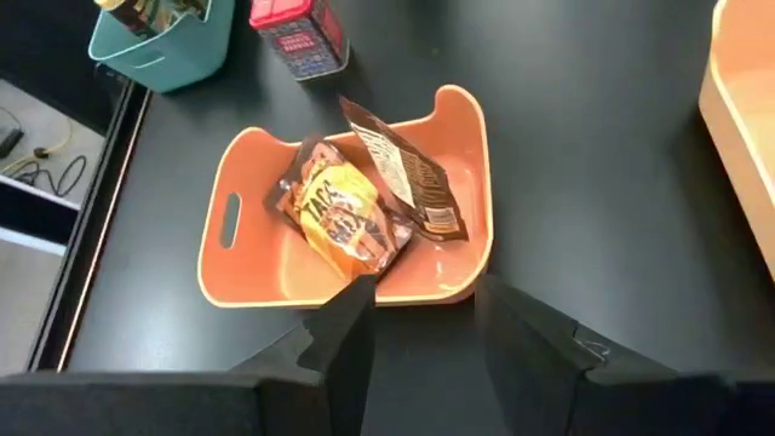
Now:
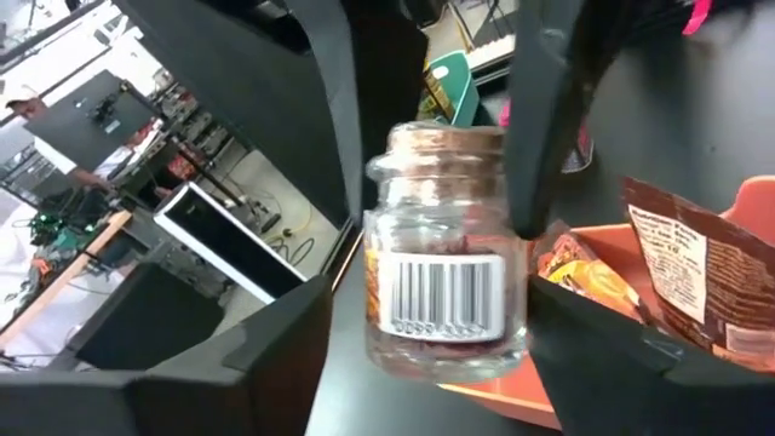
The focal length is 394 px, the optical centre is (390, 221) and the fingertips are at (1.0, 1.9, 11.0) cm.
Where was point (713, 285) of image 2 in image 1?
[411, 182]
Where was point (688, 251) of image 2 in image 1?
[393, 157]
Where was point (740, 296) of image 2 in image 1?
[425, 188]
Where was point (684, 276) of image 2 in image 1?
[397, 176]
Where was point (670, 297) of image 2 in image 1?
[394, 190]
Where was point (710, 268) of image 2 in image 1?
[406, 170]
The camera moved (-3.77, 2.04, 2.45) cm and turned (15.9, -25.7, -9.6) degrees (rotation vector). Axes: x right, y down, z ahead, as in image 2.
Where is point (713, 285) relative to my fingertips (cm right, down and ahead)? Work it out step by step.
In image 1: (411, 182)
Lens distortion: small
Corrected for the turn = (411, 182) rotated by (-15.9, 25.7, 9.6) degrees = (606, 318)
Parallax in x = 606 - 713 = -107 px
Pixels from centre = 606 - 390 = 216 px
Depth = (focal length * move right - pixels from centre * move ahead) / parallax = (394 * (-3.77) - 216 * 2.45) / (-107) = (-1485.38 - 529.2) / (-107) = -2014.58 / (-107) = 18.8 cm
Right of the camera ~ 15.7 cm
Down from the camera ~ 3.1 cm
From the fingertips = (right, down, depth) - fingertips = (15.7, 3.1, 18.8) - (1.0, 1.9, 11.0) = (14.7, 1.2, 7.8) cm
Is that point where the fingertips would close? no
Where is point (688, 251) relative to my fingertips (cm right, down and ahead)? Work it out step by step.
In image 1: (393, 157)
Lens distortion: small
Corrected for the turn = (393, 157) rotated by (-15.9, 25.7, 9.6) degrees = (586, 285)
Parallax in x = 586 - 688 = -102 px
Pixels from centre = 586 - 390 = 196 px
Depth = (focal length * move right - pixels from centre * move ahead) / parallax = (394 * (-3.77) - 196 * 2.45) / (-102) = (-1485.38 - 480.2) / (-102) = -1965.58 / (-102) = 19.3 cm
Right of the camera ~ 14.8 cm
Down from the camera ~ 1.5 cm
From the fingertips = (right, down, depth) - fingertips = (14.8, 1.5, 19.3) - (1.0, 1.9, 11.0) = (13.8, -0.4, 8.3) cm
Is that point where the fingertips would close? no
